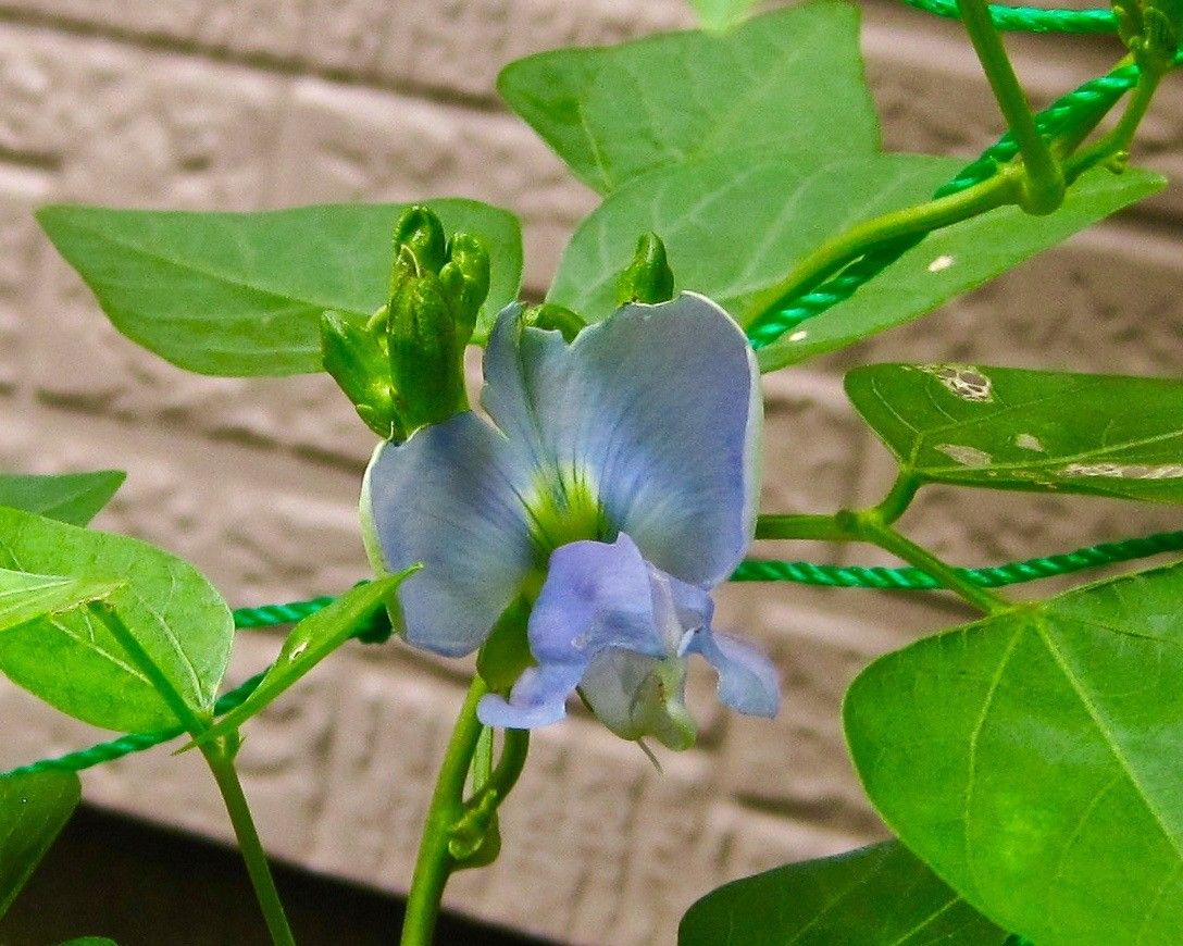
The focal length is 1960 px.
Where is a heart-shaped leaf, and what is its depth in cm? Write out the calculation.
Pixel: (257, 274)
Endpoints: (86, 282), (520, 264)
Size in pixels = √((520 - 86)² + (282 - 264)²) = 434 px
True size ≈ 5.3 cm
Depth = focal length · true size / size in pixels = 1960 · 5.3 / 434 = 23.9 cm
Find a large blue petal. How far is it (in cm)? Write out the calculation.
Pixel: (642, 423)
Endpoints: (511, 308), (752, 521)
Size in pixels = √((752 - 511)² + (521 - 308)²) = 322 px
True size ≈ 2.8 cm
Depth = focal length · true size / size in pixels = 1960 · 2.8 / 322 = 17.0 cm
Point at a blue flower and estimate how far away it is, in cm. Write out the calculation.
Pixel: (589, 517)
Endpoints: (539, 723), (639, 305)
Size in pixels = √((639 - 539)² + (723 - 305)²) = 430 px
True size ≈ 3.8 cm
Depth = focal length · true size / size in pixels = 1960 · 3.8 / 430 = 17.3 cm
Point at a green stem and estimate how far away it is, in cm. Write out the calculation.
Pixel: (889, 233)
Endpoints: (752, 299), (1020, 174)
Size in pixels = √((1020 - 752)² + (299 - 174)²) = 296 px
True size ≈ 3.0 cm
Depth = focal length · true size / size in pixels = 1960 · 3.0 / 296 = 19.9 cm
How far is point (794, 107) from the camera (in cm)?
26.5
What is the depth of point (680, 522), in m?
0.17
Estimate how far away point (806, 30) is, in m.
0.27
